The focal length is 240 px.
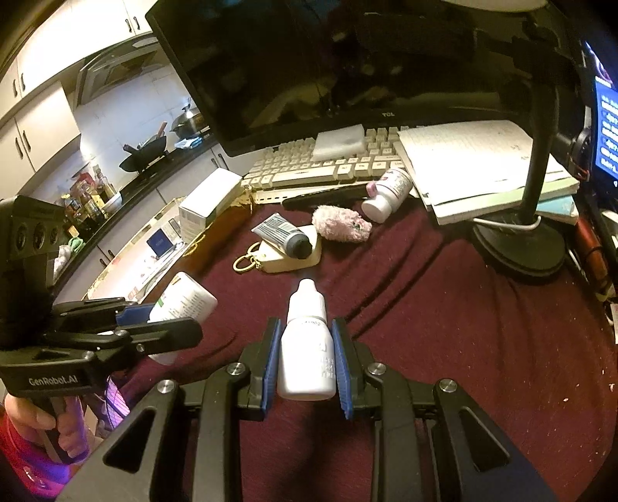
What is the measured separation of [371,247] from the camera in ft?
0.713

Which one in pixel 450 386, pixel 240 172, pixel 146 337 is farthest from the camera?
pixel 240 172

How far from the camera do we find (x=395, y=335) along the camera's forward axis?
151mm

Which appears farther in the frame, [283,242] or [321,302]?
[283,242]

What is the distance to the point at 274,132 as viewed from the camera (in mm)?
404

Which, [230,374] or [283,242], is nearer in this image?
[230,374]

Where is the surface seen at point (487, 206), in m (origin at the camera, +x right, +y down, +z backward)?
(0.159, -0.048, -0.161)

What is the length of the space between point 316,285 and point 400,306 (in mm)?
75

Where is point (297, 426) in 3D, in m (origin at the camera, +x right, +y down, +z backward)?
(-0.006, 0.106, -0.126)

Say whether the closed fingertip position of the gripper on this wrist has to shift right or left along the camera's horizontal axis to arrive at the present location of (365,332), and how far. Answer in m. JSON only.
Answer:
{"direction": "right", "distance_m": 0.041}

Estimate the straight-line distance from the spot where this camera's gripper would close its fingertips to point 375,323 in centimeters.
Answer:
6.0

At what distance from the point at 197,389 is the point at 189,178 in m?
1.218

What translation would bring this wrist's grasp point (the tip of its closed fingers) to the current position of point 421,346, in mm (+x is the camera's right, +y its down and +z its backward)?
(75, 20, -9)

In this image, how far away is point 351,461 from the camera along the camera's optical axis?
0.100 m

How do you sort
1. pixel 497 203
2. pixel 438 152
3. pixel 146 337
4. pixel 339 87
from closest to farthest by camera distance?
pixel 146 337 → pixel 497 203 → pixel 438 152 → pixel 339 87

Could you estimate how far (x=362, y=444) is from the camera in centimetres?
10.5

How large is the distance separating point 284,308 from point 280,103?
13.75 inches

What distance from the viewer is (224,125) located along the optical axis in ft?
1.380

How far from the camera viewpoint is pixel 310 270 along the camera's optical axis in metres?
0.224

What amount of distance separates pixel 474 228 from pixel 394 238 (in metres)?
0.079

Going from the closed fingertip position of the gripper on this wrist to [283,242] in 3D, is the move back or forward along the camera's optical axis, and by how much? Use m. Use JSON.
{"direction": "forward", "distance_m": 0.077}

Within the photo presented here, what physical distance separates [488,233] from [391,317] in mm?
113

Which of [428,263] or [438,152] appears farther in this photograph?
[438,152]

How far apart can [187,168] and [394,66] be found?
3.586 ft

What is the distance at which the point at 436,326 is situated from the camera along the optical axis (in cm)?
14.3

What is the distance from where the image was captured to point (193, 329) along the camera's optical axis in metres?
0.125

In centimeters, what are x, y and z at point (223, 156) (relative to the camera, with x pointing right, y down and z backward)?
(-46.9, -59.1, -119.2)
